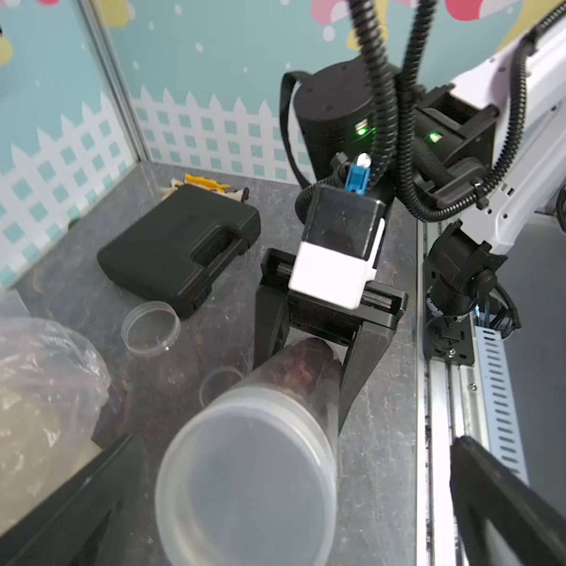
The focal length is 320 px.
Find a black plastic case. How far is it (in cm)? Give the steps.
Location: (166, 258)
Opposite edges: (136, 294), (220, 195)
Span in the image = sqrt((220 - 136)**2 + (294 - 195)**2) = 130 px
Physical span ~ 23.0 cm
Depth = focal length * physical span / span in the image = 320 * 23.0 / 130 = 56.6 cm
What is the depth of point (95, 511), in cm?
7.5
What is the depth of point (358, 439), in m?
0.406
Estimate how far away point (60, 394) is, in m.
0.207
